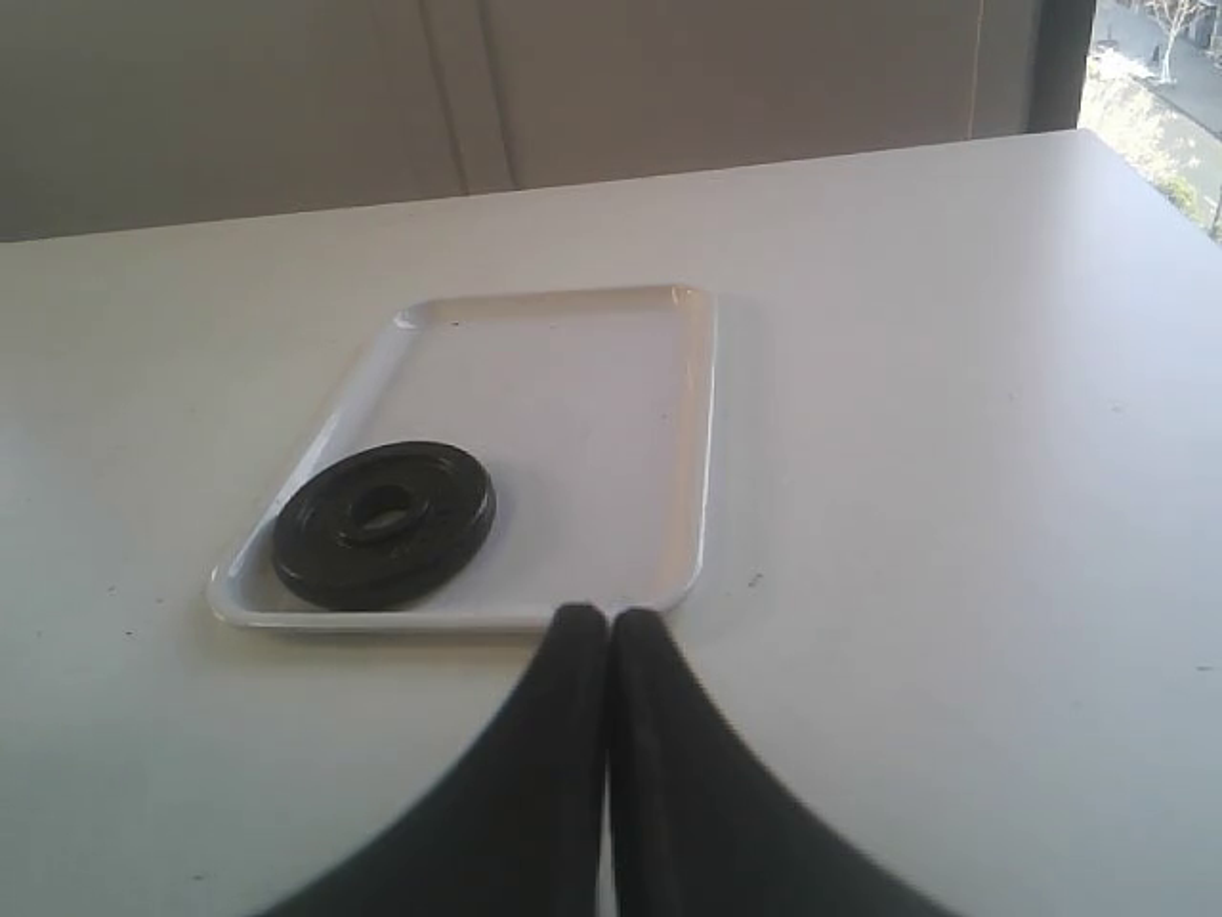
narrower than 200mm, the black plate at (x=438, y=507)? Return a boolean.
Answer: True
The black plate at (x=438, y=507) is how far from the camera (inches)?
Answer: Roughly 15.7in.
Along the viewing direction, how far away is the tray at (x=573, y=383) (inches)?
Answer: Roughly 19.0in.
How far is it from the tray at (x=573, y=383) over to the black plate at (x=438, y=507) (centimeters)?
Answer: Roughly 11.5cm.
